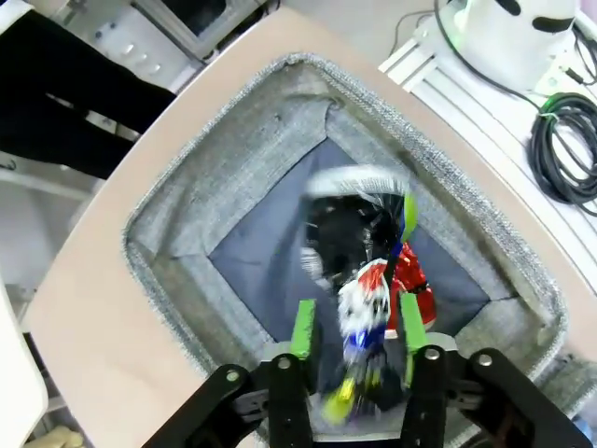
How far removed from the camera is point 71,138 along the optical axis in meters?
0.79

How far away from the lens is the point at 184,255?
1.000ft

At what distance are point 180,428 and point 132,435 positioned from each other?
0.37 metres

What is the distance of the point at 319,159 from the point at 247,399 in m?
0.23

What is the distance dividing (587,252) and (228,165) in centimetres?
47.5

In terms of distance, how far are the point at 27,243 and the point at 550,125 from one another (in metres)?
1.87

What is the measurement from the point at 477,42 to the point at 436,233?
30.6 centimetres

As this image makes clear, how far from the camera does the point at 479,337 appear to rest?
23.8 centimetres

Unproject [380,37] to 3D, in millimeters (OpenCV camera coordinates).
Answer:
(313, -737, 1135)

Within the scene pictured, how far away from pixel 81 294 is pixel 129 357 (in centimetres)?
10.8

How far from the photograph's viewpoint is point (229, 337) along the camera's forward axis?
0.927 feet

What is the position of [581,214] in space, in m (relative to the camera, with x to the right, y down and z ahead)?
(0.394, -0.021, 0.352)

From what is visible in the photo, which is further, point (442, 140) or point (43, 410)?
point (43, 410)

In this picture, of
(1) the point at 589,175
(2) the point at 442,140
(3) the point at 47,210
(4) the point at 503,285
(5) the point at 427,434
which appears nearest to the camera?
(5) the point at 427,434

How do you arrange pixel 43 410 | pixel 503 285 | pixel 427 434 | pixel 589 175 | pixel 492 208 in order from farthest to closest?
pixel 43 410 → pixel 589 175 → pixel 503 285 → pixel 492 208 → pixel 427 434

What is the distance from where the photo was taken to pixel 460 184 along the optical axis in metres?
0.19

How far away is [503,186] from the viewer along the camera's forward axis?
0.849 ft

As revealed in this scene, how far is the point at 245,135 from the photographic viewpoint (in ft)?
0.92

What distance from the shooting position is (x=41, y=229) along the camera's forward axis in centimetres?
133.1

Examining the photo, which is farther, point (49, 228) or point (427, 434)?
point (49, 228)

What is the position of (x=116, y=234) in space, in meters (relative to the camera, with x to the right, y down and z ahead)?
(-0.215, 0.006, 0.359)

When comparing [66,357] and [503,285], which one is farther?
[66,357]

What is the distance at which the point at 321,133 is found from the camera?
0.978 feet
